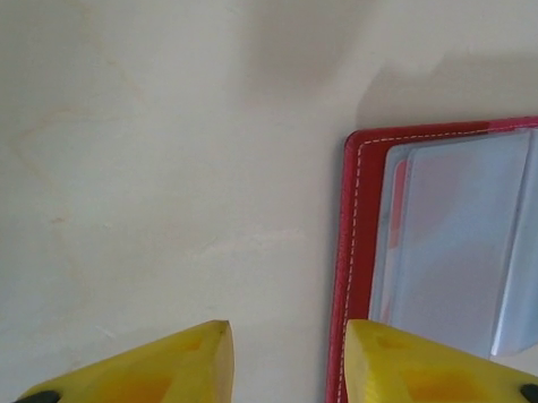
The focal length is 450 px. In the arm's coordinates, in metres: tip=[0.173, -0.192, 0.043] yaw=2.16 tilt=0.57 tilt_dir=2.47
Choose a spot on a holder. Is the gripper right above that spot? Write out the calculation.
Holder: pixel (485, 246)
Where the gripper would land: (231, 284)
Offset right in the image ≈ 0.092 m
Offset up in the image ≈ -0.008 m (as if seen from straight overhead; perspective puts the point's pixel above the landing spot)
Image right, in the arm's axes = (cos(yaw), sin(yaw)) = (cos(2.16), sin(2.16)) = (-0.556, 0.831)
Image up, in the arm's axes = (-sin(yaw), cos(yaw)) = (-0.831, -0.556)
Move = offset right × image right + offset up × image up = 0.092 × (-0.556, 0.831) + (-0.008) × (-0.831, -0.556) = (-0.045, 0.081) m
Target = tip + move = (0.173, -0.192) + (-0.045, 0.081) = (0.128, -0.111) m
Distance to move = √((-0.045)² + 0.081²) = 0.093 m
Lined up (within 0.02 m)? 0.093 ≥ 0.02, so no
